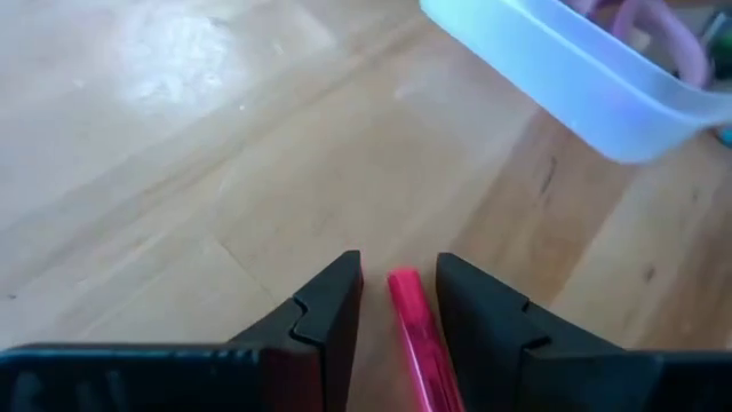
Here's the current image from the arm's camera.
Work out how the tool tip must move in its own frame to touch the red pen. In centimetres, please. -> right: 0.8; down: 2.5; back: 1.5
